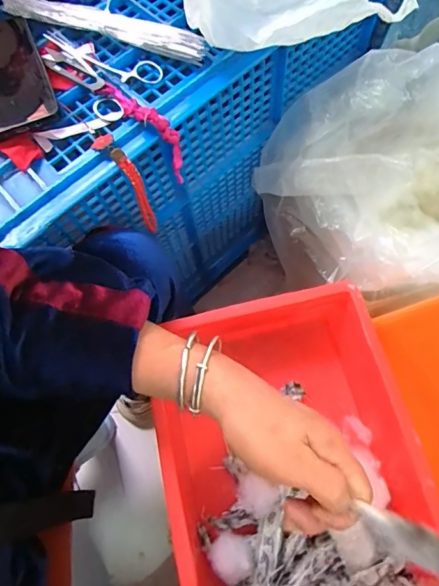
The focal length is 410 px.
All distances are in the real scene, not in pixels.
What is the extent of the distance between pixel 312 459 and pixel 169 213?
36.6 cm

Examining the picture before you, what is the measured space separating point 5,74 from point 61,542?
627mm

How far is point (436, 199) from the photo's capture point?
690 millimetres

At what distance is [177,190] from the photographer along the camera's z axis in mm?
516

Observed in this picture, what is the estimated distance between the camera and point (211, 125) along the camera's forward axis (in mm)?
466

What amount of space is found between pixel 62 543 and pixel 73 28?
595 mm

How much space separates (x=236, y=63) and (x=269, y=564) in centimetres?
50.6

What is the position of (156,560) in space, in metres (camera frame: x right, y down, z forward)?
(-0.112, 0.473, 0.768)

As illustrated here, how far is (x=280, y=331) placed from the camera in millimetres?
529

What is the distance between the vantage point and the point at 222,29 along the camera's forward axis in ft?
1.275

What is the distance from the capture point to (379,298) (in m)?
0.563

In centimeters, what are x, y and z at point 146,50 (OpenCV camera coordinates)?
(-7.8, -26.1, 41.6)

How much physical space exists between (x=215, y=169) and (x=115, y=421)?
53.9cm

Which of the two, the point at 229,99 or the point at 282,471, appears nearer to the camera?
the point at 282,471

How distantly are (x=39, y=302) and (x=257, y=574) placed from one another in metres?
0.337

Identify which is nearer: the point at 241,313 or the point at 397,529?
the point at 397,529

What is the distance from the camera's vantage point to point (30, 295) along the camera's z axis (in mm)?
331

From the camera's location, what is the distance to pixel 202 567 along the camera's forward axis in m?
0.424

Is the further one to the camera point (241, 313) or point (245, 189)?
point (245, 189)

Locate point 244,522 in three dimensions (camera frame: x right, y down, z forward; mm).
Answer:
(26, 235, 440)

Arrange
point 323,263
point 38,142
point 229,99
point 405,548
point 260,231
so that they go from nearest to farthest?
point 405,548 → point 38,142 → point 229,99 → point 323,263 → point 260,231

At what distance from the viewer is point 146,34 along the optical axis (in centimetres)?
41.2

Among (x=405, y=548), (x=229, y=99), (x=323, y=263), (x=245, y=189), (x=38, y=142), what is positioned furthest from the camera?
(x=245, y=189)
